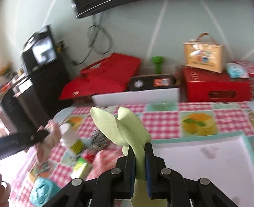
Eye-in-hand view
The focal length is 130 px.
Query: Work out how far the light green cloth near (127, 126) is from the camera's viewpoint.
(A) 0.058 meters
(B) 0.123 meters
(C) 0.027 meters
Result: (B) 0.123 meters
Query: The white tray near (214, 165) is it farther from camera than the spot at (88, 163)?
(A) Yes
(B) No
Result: (B) No
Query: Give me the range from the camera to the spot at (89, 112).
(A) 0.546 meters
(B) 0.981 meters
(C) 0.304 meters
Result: (A) 0.546 meters
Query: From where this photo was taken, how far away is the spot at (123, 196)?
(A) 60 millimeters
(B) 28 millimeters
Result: (A) 60 millimeters
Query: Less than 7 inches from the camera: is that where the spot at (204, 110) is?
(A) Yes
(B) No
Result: (B) No
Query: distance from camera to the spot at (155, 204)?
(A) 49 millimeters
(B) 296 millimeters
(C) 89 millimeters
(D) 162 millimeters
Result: (C) 89 millimeters
